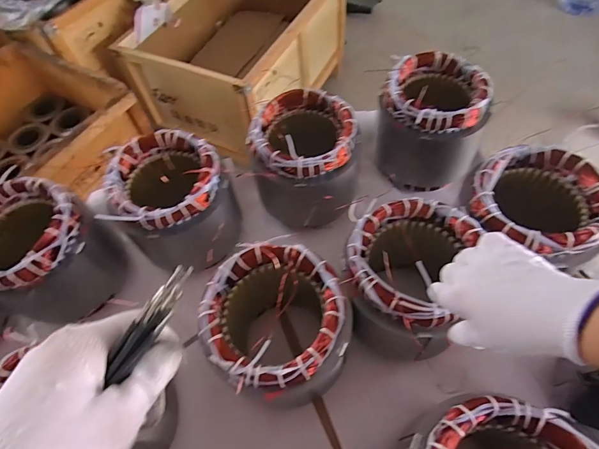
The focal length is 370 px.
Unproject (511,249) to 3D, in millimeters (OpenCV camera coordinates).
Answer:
(176, 20, 311)

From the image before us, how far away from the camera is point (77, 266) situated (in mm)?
456

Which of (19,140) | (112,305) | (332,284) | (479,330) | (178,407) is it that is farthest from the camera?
(19,140)

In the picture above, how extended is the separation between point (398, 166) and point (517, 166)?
16.9 centimetres

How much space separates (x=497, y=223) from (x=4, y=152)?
5.338 ft

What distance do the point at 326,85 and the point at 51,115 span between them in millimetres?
1319

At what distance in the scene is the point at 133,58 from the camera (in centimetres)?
149.1

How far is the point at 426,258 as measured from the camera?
16.94 inches

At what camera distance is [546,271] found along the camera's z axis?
0.275 m

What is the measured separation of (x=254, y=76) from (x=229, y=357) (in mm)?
1234

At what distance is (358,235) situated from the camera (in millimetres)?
396

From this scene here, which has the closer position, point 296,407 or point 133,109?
point 296,407

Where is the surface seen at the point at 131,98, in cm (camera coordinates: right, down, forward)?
(-52.7, -39.7, 117.2)

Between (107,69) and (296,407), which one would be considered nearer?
(296,407)

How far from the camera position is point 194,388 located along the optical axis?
0.467m

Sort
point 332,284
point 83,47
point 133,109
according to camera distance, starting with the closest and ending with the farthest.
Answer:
point 332,284 < point 133,109 < point 83,47

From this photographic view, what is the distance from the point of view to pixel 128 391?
168mm

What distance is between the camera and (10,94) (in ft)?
4.627

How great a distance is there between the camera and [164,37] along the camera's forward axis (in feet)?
5.627

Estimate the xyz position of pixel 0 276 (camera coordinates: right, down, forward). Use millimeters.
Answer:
(-323, 56, 403)

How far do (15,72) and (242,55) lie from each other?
1.067 m

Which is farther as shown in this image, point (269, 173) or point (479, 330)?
point (269, 173)

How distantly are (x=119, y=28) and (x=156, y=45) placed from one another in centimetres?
16.2
